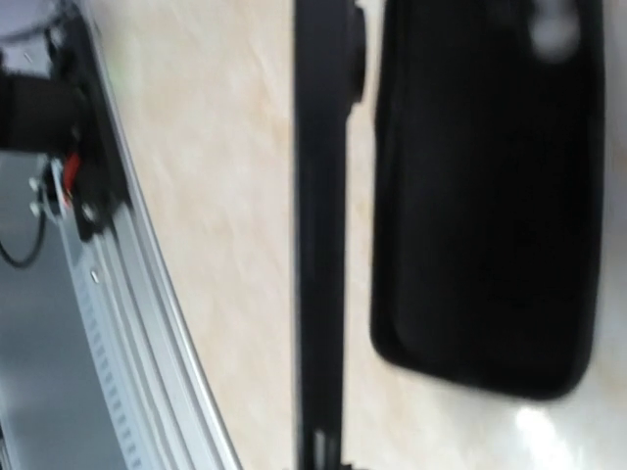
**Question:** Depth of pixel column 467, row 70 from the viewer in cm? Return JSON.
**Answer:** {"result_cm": 16.1}

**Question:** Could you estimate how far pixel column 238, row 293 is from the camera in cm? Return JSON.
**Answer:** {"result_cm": 24.3}

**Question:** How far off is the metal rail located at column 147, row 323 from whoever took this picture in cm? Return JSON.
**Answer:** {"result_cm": 30.3}

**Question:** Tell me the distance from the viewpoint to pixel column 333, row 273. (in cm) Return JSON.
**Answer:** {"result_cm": 6.9}

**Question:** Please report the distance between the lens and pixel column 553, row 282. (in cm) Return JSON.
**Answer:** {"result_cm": 14.1}

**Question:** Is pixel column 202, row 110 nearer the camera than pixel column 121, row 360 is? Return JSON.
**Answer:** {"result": true}

